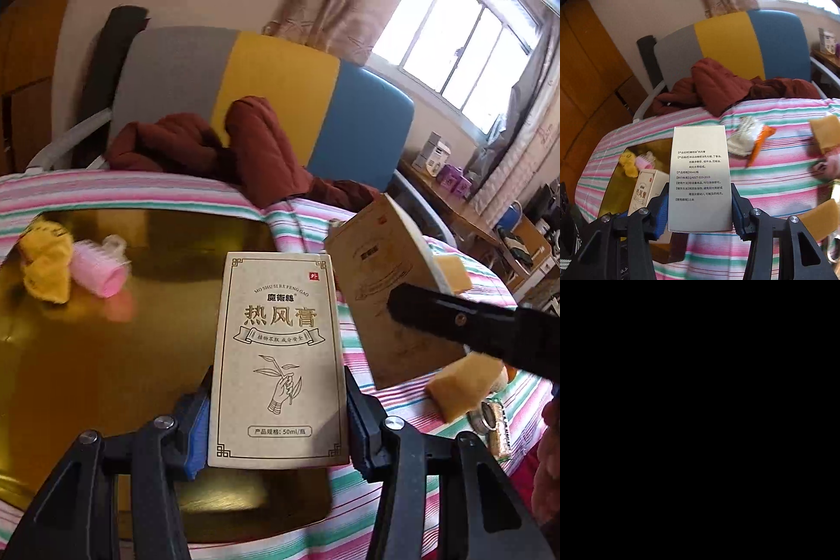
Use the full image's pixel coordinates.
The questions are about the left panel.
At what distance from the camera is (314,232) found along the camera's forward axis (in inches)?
15.30

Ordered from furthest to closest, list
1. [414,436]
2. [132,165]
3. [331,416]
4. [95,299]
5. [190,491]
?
[132,165], [95,299], [190,491], [331,416], [414,436]

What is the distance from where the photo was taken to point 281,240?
347 millimetres

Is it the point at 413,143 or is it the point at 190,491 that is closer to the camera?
the point at 190,491

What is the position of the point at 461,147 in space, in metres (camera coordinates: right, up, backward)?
(1.075, 0.814, -1.165)

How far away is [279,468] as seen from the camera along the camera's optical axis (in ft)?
0.253

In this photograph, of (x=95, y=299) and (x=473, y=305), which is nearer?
(x=473, y=305)

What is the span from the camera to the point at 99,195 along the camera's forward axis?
30.8cm

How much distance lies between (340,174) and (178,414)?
998 mm

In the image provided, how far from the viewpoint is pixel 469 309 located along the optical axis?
0.306 ft

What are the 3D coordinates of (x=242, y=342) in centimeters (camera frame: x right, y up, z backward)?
(-1.5, -2.5, -10.4)

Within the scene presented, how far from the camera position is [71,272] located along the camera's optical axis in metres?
0.186

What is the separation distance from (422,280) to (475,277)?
2.010 feet

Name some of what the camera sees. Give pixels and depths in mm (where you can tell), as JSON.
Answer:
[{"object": "pink hair roller", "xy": [99, 272], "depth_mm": 192}, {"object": "beige carton", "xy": [280, 353], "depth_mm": 102}, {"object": "gold tray", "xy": [69, 387], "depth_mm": 145}, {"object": "yellow soft toy", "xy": [45, 267]}]

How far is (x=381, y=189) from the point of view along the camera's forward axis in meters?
0.991

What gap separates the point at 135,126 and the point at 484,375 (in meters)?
0.580

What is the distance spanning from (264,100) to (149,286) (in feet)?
1.349

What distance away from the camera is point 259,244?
28.7 cm
